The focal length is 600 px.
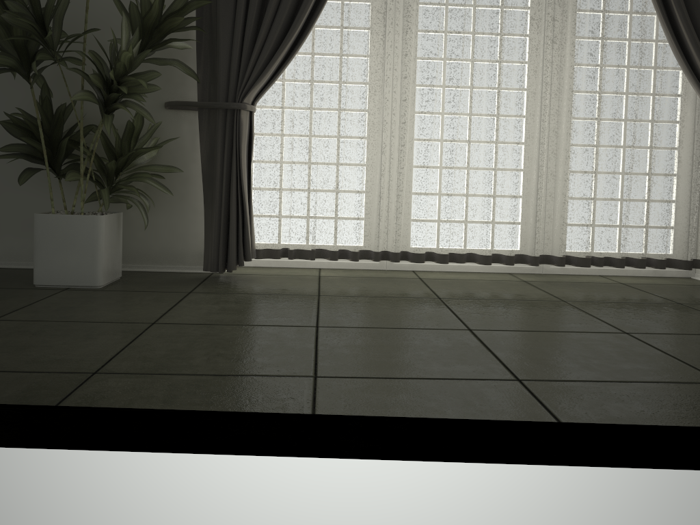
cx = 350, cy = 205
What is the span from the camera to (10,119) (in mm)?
3093

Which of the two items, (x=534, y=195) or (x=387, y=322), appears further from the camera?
(x=534, y=195)

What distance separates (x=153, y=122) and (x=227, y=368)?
1659 millimetres

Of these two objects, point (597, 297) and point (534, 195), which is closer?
point (597, 297)

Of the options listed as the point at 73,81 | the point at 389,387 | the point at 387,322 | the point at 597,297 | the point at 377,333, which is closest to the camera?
the point at 389,387

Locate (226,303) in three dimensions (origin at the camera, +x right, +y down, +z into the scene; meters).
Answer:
(-0.54, 0.43, 2.65)

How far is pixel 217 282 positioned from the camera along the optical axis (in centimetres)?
317

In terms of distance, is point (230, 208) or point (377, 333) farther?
point (230, 208)

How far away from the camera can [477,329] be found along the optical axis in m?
2.32

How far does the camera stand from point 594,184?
348cm

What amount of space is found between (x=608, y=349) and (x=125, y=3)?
9.96ft

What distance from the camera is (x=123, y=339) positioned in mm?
2034

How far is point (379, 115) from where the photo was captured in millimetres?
3494

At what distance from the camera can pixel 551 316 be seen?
2595 mm

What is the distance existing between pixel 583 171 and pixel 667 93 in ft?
2.27

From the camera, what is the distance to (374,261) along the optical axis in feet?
11.4

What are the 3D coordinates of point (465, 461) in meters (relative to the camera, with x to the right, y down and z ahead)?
(0.27, 0.61, 1.44)

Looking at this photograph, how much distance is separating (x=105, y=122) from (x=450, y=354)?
1.85 m

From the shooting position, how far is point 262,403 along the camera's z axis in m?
1.50

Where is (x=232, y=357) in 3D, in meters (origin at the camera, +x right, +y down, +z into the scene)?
(-0.36, 0.47, 1.87)

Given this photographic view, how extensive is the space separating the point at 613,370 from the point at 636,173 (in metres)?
2.06

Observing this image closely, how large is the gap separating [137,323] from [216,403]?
2.95ft

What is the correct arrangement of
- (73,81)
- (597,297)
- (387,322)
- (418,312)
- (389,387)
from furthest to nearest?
1. (73,81)
2. (597,297)
3. (418,312)
4. (387,322)
5. (389,387)
